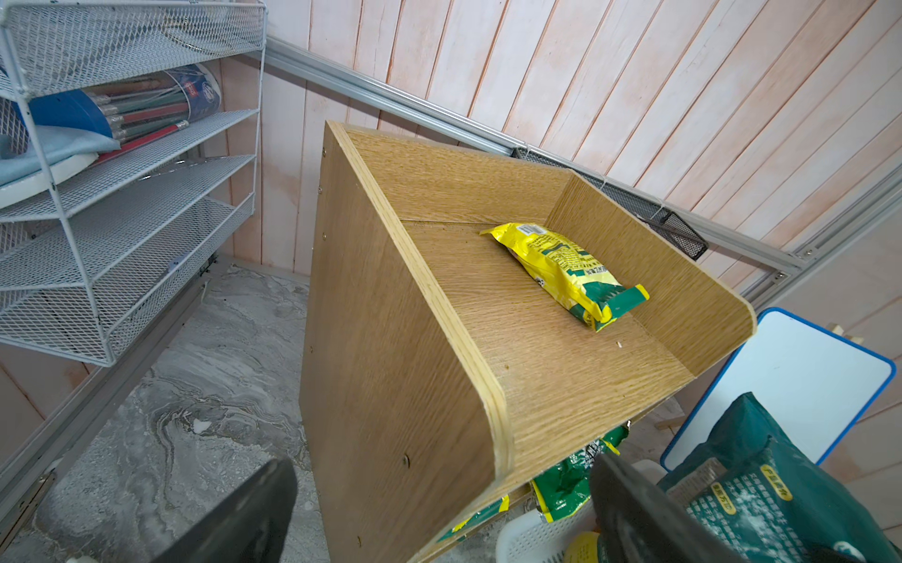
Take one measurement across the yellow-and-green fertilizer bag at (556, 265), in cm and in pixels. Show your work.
Actual span ≈ 14.7 cm
Edges: (498, 226), (625, 312)
Apparent span = √((625 − 498)² + (312 − 226)²) = 153 px
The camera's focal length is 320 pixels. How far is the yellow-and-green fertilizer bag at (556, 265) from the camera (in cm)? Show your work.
Depth = focal length × actual span / apparent span = 320 × 14.7 / 153 = 30.7 cm
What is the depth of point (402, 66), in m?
0.48
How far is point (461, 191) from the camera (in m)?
0.33
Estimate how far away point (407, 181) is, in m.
0.30
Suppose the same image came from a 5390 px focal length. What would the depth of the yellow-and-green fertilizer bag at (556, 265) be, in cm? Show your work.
Depth = focal length × actual span / apparent span = 5390 × 14.7 / 153 = 517.9 cm
